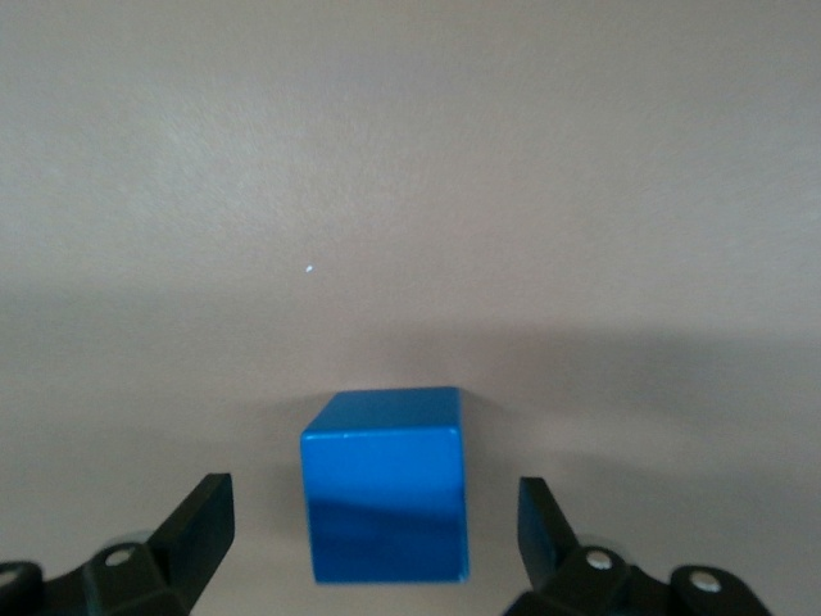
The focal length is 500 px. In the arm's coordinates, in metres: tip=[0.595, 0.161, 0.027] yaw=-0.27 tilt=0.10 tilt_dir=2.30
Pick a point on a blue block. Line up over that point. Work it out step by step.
Blue block: at (382, 461)
Where the gripper would land: (381, 490)
Offset right in the picture ≈ 0.003 m
Offset up in the picture ≈ 0.018 m
Picture right, in the arm's axes = (cos(yaw), sin(yaw)) = (cos(-0.27), sin(-0.27)) = (0.964, -0.267)
Picture up, in the arm's axes = (-sin(yaw), cos(yaw)) = (0.267, 0.964)
Move = offset right * picture right + offset up * picture up = 0.003 * (0.964, -0.267) + 0.018 * (0.267, 0.964) = (0.008, 0.017) m
New position = tip + move = (0.595, 0.161) + (0.008, 0.017) = (0.603, 0.178) m
Length of the move = sqrt(0.008^2 + 0.017^2) = 0.019 m
Lined up already (within 0.02 m)? 0.019 < 0.02, so yes
